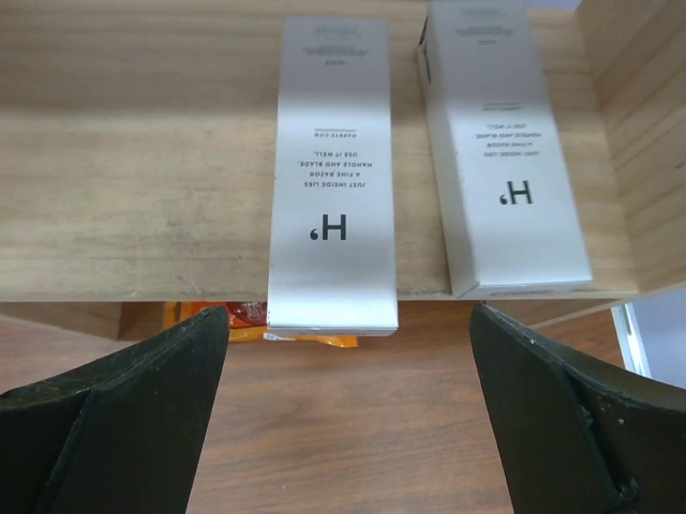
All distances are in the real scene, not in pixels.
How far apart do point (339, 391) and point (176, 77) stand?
0.299m

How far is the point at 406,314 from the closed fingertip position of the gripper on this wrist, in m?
0.294

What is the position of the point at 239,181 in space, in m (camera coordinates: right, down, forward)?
(-0.061, -0.045, 0.230)

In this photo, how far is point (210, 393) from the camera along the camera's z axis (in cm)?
13.1

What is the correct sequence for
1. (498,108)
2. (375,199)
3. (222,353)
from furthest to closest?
(498,108) → (375,199) → (222,353)

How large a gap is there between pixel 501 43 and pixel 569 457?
0.219m

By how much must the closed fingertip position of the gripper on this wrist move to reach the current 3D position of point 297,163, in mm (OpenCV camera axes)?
(-24, -65, 48)

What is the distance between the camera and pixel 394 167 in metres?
0.240

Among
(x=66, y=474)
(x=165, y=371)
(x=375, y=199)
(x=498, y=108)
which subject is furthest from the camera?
(x=498, y=108)

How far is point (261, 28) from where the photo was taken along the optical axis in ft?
0.853

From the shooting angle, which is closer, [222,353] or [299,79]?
[222,353]

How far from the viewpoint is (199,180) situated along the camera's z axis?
22.8 cm

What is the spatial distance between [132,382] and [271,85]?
209 millimetres

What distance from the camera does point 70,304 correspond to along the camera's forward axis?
1.069ft

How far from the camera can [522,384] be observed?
10.5cm

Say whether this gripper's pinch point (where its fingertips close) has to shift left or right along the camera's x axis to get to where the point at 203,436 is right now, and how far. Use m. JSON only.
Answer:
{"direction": "left", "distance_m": 0.043}

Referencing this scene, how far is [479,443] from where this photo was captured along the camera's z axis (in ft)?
1.330

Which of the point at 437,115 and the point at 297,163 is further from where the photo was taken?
the point at 437,115

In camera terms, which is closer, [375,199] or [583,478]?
[583,478]

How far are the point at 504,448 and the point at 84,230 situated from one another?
0.709 ft

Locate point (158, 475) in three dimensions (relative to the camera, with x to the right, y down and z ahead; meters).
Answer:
(-0.044, 0.049, 0.096)

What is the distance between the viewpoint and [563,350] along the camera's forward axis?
0.327 ft

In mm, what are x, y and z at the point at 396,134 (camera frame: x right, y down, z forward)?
(26, -76, 246)

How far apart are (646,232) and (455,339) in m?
0.233

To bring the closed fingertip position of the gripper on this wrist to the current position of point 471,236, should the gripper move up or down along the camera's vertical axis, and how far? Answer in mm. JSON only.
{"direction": "up", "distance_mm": 31}

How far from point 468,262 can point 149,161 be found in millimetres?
177

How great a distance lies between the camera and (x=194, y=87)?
0.800ft
